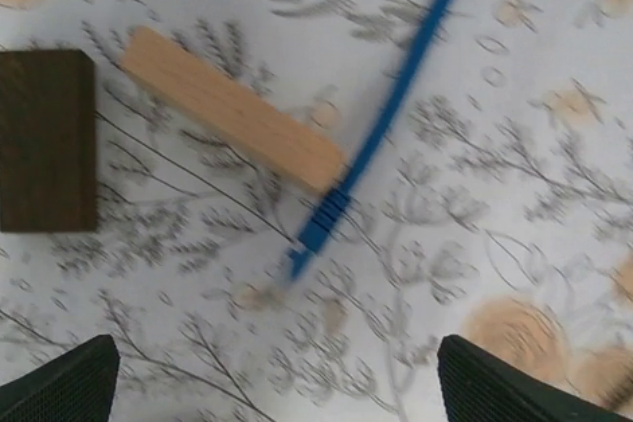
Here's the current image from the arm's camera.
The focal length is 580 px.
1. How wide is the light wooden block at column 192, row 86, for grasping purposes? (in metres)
0.017 m
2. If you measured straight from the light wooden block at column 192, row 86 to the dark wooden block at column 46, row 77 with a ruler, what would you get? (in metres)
About 0.051 m apart.
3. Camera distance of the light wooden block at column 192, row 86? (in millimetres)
The depth is 177 mm.
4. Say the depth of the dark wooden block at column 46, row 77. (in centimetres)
The camera is 18.7 cm from the dark wooden block at column 46, row 77.
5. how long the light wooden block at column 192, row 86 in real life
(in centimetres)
I make the light wooden block at column 192, row 86 about 7.6 cm.
